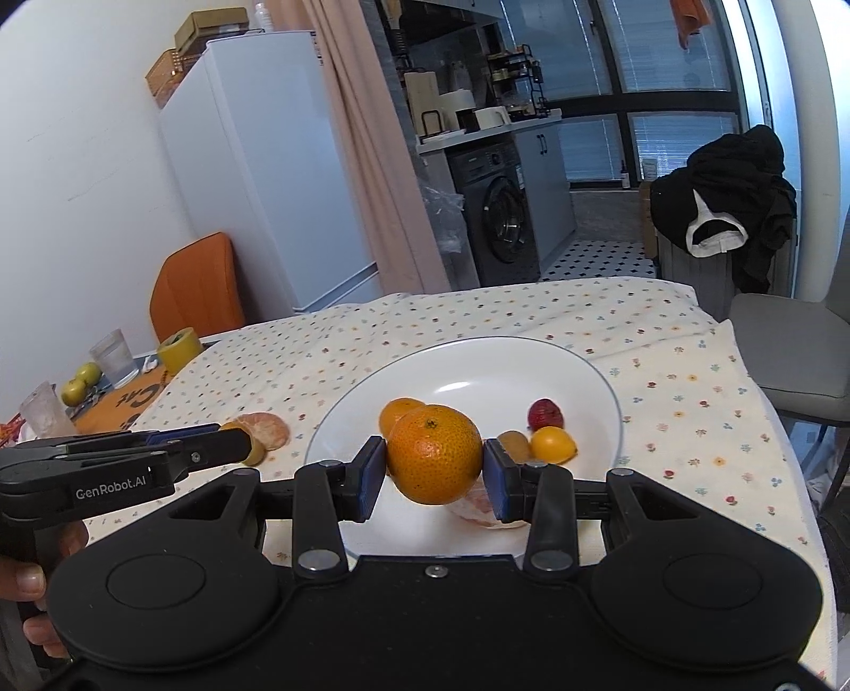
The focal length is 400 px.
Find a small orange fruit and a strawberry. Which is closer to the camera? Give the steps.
Small orange fruit: pixel (435, 445), depth ≈ 12.6 cm
Strawberry: pixel (544, 413), depth ≈ 25.0 cm
Comparison: 12.6 < 25.0
Closer: small orange fruit
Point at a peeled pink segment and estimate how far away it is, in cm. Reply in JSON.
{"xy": [473, 507], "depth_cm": 20.7}
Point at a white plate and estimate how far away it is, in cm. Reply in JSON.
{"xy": [491, 377], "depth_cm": 30.9}
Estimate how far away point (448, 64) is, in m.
2.14
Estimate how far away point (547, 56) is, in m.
2.08
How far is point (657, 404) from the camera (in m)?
0.25
